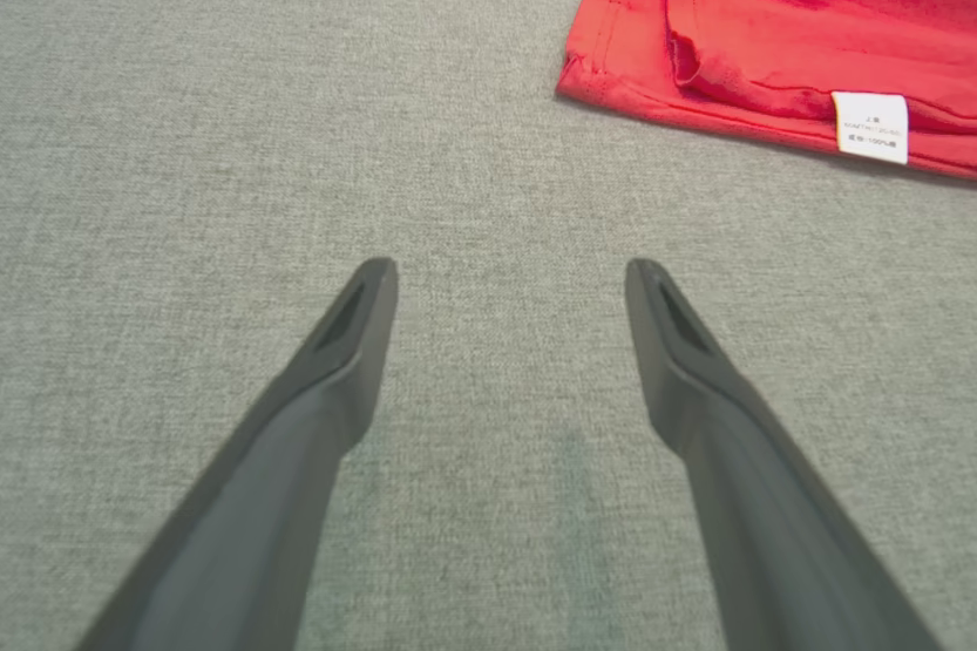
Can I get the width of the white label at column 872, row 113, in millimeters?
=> 27 millimeters.
